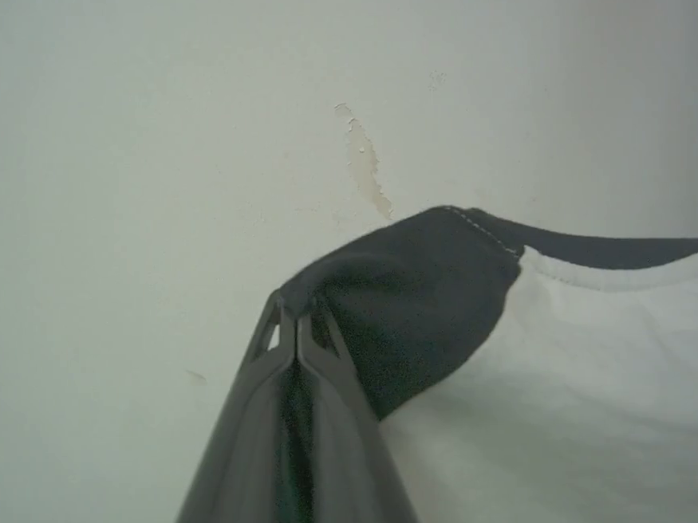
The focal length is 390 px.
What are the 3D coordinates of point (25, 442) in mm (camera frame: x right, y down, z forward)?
(-220, 125, 246)

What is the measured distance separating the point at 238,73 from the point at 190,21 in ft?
0.157

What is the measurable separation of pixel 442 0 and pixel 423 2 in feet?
0.060

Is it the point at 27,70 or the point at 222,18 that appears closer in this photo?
the point at 27,70

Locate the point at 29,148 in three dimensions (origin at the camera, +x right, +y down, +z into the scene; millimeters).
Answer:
(-207, -73, 228)

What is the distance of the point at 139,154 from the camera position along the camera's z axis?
252 mm

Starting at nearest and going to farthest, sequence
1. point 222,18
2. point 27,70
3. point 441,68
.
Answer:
point 27,70 < point 222,18 < point 441,68

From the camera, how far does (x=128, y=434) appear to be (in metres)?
0.266

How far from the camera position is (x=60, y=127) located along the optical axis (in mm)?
233

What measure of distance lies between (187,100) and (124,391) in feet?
0.685

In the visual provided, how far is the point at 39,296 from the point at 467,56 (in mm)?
382

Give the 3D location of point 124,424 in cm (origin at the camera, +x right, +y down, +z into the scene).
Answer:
(-15.8, 11.5, 26.5)

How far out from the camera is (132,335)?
26.5 cm

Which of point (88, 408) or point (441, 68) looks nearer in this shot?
point (88, 408)

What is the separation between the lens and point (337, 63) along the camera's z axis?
0.303 meters

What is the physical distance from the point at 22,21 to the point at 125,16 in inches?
2.50

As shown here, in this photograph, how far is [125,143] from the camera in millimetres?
248

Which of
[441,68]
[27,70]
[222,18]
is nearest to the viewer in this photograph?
[27,70]

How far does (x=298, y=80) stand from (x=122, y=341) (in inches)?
9.09

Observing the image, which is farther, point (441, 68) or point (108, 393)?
point (441, 68)

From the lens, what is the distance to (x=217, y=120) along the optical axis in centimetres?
26.9

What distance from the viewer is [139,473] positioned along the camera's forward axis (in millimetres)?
269

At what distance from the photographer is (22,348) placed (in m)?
0.241
